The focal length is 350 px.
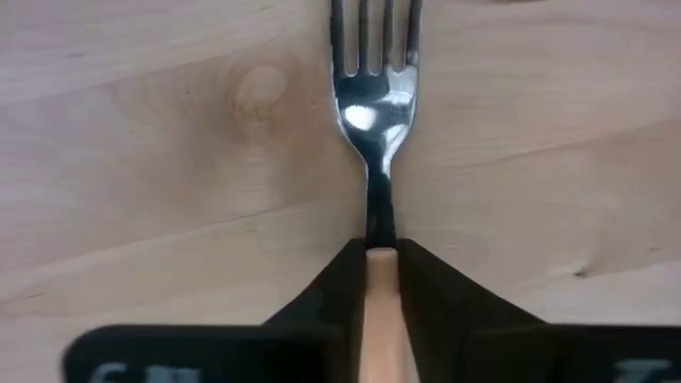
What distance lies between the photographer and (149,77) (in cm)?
9.5

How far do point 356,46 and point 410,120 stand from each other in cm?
2.5

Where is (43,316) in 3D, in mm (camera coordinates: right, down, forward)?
(-105, 43, 119)

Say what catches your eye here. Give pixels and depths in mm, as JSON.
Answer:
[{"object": "fork", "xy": [375, 117], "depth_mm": 99}]

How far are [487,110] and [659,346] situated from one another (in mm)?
79

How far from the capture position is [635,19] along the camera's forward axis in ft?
0.309

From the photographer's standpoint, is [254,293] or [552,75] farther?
[254,293]

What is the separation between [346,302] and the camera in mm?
66

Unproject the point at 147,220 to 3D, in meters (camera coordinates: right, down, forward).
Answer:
(-0.063, 0.008, 0.109)

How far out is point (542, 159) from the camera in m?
0.107

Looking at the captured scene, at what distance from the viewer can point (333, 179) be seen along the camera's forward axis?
10.7 centimetres

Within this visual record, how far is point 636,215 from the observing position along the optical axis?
4.52 inches

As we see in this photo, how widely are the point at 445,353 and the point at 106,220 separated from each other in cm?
10.6

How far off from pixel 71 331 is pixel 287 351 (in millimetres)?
130

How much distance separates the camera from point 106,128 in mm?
99

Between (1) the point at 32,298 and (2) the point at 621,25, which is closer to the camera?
(2) the point at 621,25

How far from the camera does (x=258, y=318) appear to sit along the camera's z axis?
4.83 inches
